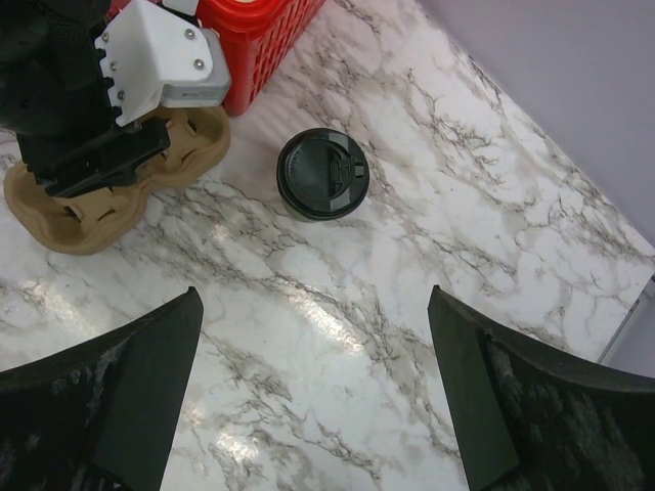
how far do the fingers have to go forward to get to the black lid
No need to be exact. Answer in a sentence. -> The black lid lies ahead of the gripper tips, along the gripper axis, by 21 centimetres.
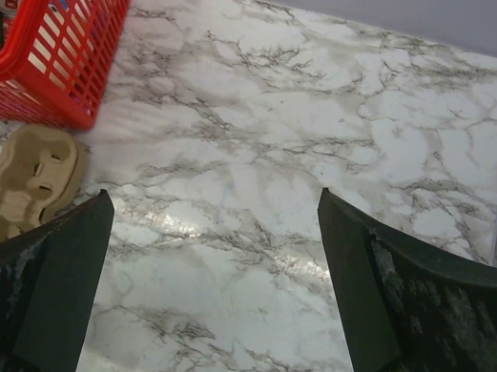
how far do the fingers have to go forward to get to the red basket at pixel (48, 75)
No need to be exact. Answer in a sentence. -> The red basket lies ahead of the gripper tips, along the gripper axis, by 25 centimetres.
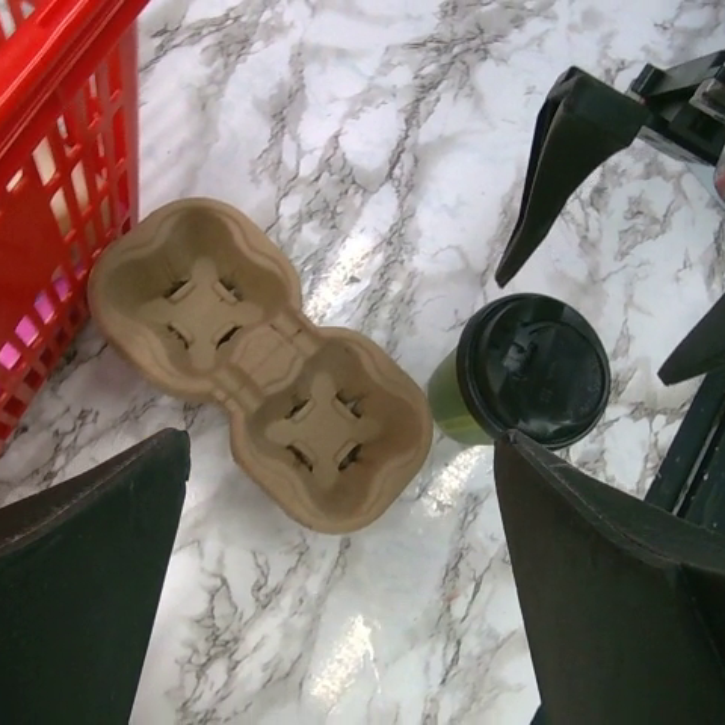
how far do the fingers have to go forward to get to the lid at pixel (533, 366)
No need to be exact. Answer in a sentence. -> The lid at pixel (533, 366) lies ahead of the gripper tips, along the gripper axis, by 13 centimetres.
